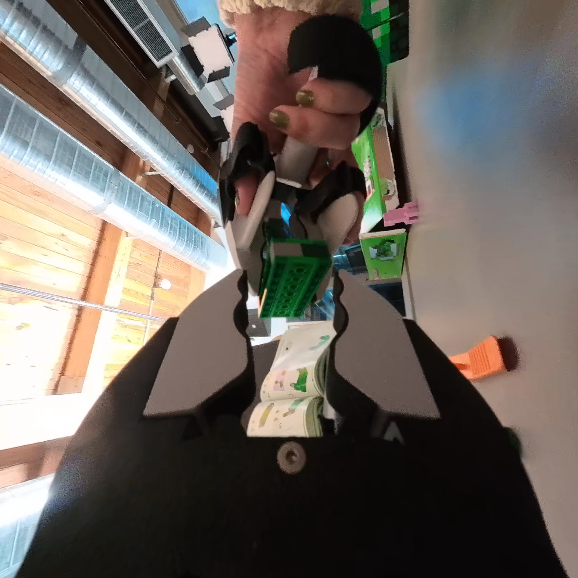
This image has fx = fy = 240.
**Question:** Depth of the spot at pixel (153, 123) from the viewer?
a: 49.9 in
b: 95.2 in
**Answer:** b

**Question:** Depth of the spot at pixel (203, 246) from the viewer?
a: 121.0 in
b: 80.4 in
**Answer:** a

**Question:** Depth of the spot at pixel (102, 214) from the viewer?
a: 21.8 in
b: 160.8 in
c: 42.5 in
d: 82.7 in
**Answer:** d

